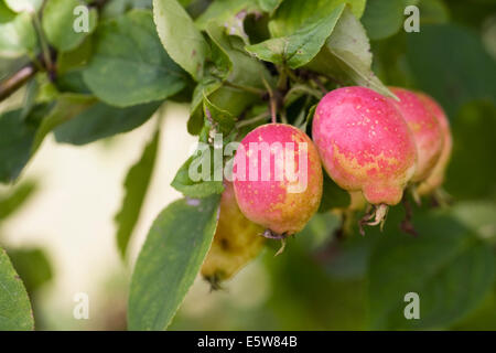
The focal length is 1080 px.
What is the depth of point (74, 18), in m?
0.407
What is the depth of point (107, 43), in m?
0.407
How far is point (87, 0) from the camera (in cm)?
41.8
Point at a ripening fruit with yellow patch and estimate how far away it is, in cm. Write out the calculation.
Location: (365, 145)
Edges: (334, 89), (397, 203)
Size in the image = √((397 - 334)² + (203 - 89)²) = 130 px
Physical size ≈ 4.0 cm
Distance from the camera = focal length × physical size / size in the image = 1080 × 4.0 / 130 = 33.2 cm
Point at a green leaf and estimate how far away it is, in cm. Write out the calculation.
Location: (171, 261)
Edges: (138, 329), (202, 199)
Size in the image = √((202 - 138)² + (329 - 199)²) = 145 px
Physical size ≈ 5.1 cm
Distance from the camera = focal length × physical size / size in the image = 1080 × 5.1 / 145 = 38.0 cm
